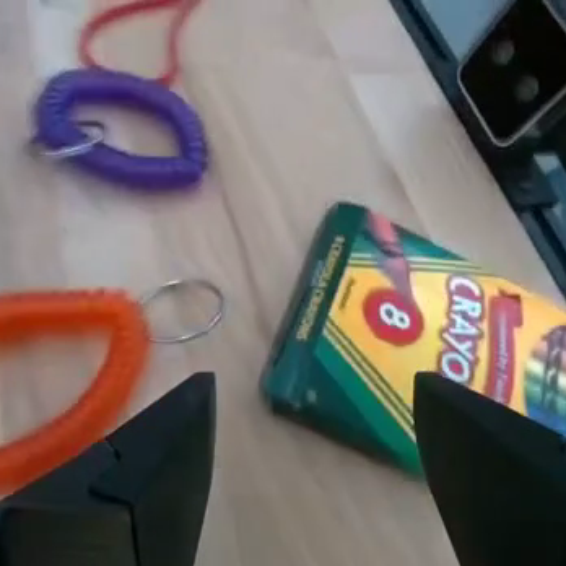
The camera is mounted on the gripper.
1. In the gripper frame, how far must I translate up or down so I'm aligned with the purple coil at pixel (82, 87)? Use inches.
Up by 2.4 inches
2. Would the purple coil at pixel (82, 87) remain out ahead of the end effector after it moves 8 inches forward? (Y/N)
N
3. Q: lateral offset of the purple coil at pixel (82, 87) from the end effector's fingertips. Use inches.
Left by 2.7 inches
